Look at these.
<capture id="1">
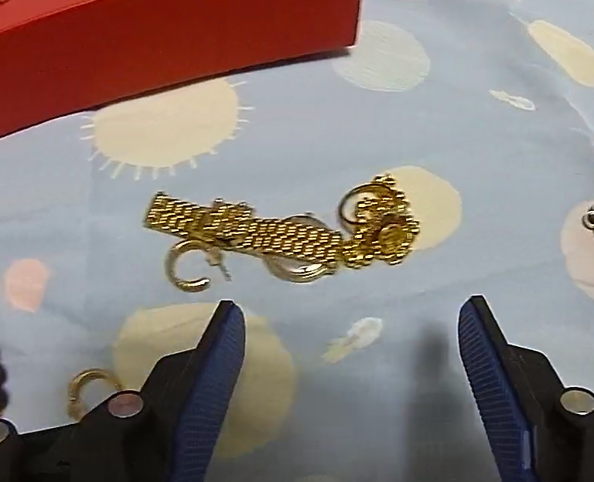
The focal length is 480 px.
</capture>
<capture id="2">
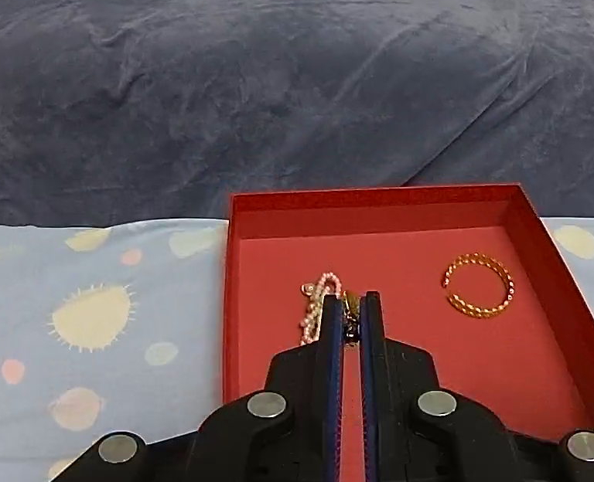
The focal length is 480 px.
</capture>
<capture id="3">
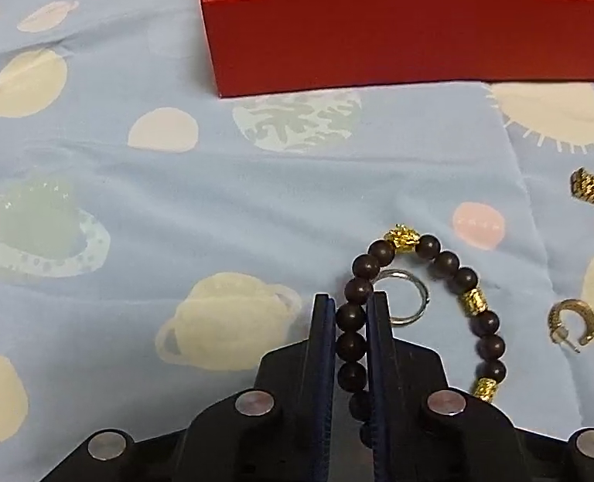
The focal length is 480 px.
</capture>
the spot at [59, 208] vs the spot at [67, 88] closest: The spot at [59, 208]
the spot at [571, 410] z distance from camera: 0.13 m
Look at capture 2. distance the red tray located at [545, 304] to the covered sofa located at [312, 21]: 0.59 m
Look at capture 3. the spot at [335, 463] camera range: 0.12 m
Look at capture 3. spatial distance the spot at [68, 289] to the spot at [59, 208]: 0.03 m
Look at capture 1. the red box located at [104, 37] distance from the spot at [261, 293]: 0.11 m
